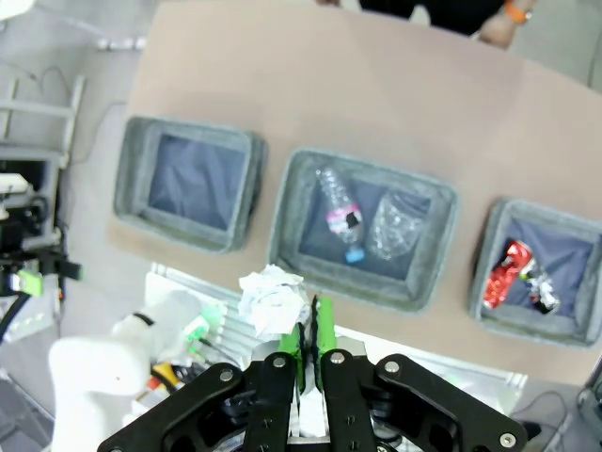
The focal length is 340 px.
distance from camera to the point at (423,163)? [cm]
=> 57 centimetres
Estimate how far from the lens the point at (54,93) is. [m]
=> 1.86 metres
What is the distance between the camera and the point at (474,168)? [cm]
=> 55 centimetres
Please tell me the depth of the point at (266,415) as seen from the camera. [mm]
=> 84 millimetres
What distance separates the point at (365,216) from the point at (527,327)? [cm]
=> 38 centimetres
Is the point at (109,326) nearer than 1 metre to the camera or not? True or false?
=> False
